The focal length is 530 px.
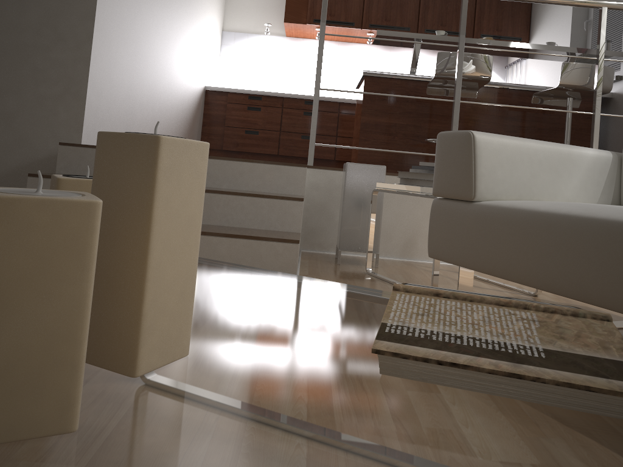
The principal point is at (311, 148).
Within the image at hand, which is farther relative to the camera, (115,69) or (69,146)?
(115,69)

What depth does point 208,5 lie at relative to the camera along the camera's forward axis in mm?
5596

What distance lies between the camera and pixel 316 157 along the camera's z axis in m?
5.79

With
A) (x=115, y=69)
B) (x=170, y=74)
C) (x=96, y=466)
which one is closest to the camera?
(x=96, y=466)

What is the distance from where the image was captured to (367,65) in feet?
21.3

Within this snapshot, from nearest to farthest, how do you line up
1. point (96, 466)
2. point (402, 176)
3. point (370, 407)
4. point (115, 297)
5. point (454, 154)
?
point (96, 466) < point (370, 407) < point (115, 297) < point (454, 154) < point (402, 176)

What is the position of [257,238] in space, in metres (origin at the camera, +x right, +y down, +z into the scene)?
(-0.21, 0.35, 2.06)

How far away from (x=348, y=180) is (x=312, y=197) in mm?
371

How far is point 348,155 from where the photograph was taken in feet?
19.0

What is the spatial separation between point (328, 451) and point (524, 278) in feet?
3.63

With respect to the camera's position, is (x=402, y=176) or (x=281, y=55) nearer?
(x=402, y=176)

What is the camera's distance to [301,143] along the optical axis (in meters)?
5.80

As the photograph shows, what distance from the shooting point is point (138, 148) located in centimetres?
41

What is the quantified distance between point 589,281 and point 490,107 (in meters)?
3.16

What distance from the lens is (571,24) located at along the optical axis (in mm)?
4916

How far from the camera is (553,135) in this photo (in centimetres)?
412

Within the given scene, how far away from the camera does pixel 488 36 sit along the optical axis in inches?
231

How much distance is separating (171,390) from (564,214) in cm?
108

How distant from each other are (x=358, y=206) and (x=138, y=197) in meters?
2.13

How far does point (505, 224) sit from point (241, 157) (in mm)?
4639

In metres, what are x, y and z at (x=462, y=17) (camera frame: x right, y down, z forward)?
(0.81, -0.70, 2.88)

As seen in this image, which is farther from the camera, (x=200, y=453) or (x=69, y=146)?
(x=69, y=146)

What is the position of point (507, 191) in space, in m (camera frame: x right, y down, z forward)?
(0.56, 0.12, 1.53)
